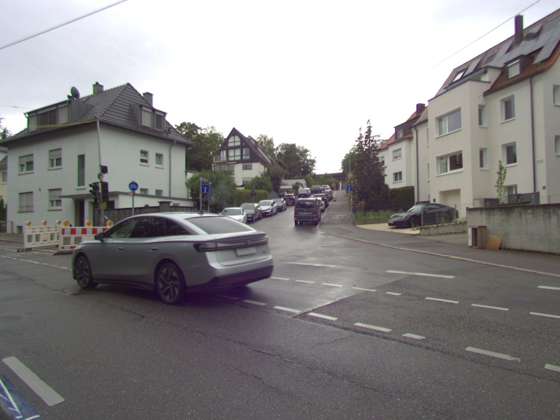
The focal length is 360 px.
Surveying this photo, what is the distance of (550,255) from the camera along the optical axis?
1050 centimetres

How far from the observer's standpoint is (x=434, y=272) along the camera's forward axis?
8.15 m

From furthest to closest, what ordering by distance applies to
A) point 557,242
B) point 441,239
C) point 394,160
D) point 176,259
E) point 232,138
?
point 232,138 > point 394,160 > point 441,239 > point 557,242 > point 176,259

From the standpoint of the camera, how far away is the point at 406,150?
4351 cm

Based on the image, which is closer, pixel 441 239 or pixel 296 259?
pixel 296 259

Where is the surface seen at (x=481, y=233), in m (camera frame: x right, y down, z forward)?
(7.43, 0.83, 13.04)

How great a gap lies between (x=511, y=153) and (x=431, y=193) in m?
6.62

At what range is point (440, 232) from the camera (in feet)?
58.1

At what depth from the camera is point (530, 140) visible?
862 inches

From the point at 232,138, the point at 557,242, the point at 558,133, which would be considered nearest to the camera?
the point at 557,242

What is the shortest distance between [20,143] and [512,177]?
37239mm

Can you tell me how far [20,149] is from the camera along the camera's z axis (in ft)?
97.8

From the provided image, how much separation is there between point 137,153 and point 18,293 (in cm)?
2132

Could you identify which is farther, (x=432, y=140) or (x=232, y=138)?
(x=232, y=138)

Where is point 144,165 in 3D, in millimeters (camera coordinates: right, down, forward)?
(-10410, -3299, 27725)

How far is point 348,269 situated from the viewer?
29.6ft

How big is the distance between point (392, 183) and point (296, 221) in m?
23.4

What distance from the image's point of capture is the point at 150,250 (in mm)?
6122

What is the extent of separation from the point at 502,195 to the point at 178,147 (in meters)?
24.4

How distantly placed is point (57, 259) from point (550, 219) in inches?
652

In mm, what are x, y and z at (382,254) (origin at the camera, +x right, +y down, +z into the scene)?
(3398, 1434, 11773)

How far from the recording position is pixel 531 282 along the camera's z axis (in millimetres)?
6926

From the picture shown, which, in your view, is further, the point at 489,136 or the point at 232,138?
the point at 232,138
